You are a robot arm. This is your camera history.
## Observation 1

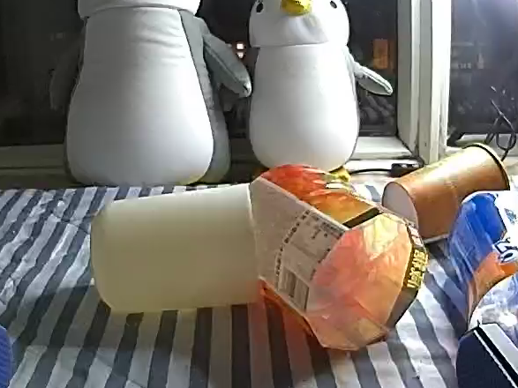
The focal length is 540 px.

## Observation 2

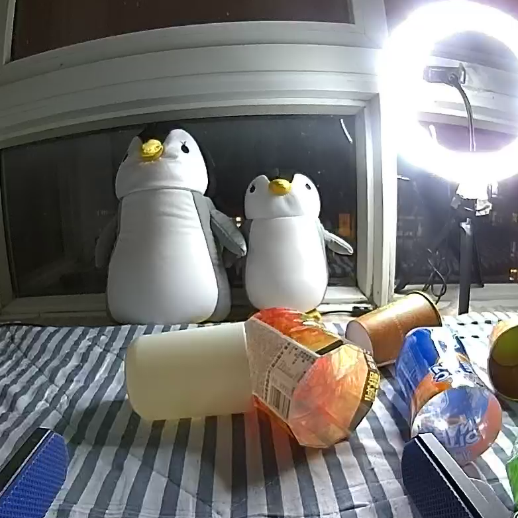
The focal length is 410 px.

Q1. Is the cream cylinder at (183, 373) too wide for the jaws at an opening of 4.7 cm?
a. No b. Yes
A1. b

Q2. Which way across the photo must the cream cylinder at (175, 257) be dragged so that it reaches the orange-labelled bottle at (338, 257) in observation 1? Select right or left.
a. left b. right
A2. b

